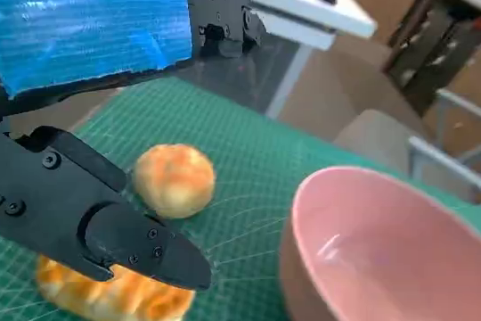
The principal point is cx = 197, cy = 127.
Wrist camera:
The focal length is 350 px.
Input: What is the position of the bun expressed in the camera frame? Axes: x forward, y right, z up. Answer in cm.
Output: 31.2, -2.1, -4.7
